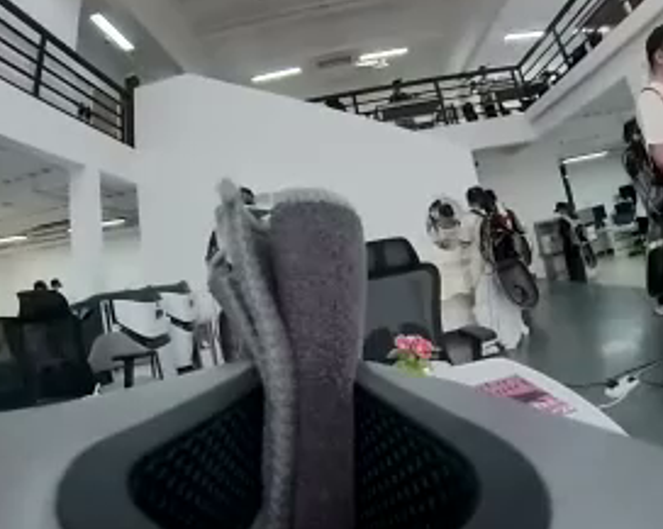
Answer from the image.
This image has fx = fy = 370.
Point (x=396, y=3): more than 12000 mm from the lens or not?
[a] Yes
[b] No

[b]

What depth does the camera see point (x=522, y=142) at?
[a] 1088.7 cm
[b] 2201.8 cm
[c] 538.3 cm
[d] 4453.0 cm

[c]

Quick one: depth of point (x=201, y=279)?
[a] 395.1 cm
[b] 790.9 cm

[a]

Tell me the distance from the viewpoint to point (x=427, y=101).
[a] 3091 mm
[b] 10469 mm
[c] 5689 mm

[c]

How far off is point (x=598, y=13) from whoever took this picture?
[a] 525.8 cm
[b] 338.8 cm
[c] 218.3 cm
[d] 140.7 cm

[b]

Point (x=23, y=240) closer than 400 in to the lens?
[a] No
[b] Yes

[b]

